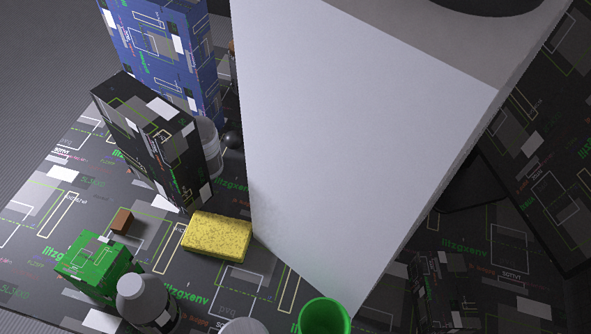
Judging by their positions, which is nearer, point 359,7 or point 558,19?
point 359,7

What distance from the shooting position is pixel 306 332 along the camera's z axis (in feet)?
2.005

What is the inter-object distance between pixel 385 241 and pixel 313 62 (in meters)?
0.205

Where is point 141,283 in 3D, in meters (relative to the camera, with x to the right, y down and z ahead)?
(-0.190, 0.144, 0.485)

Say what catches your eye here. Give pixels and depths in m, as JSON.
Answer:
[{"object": "box", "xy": [156, 140], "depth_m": 0.546}, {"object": "sponge", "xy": [217, 236], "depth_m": 0.672}, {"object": "bottle", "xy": [147, 304], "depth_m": 0.503}, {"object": "ball", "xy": [233, 140], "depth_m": 0.785}]

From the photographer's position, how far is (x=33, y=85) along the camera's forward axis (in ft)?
6.249

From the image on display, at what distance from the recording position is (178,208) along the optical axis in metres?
0.724

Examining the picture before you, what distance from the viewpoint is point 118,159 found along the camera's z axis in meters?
0.788

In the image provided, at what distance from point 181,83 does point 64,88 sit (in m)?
1.521

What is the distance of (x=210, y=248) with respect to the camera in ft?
2.161

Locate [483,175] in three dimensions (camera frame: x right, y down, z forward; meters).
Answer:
(0.380, 0.018, 0.793)

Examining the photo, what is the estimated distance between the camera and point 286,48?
1.040 feet

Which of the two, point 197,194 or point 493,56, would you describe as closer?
point 493,56

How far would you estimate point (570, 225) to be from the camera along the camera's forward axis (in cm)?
55.1

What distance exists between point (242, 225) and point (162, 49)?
331 mm

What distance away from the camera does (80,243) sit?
0.558 metres

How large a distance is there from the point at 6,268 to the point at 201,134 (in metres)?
0.391

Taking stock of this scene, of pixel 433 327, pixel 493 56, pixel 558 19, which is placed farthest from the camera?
pixel 433 327
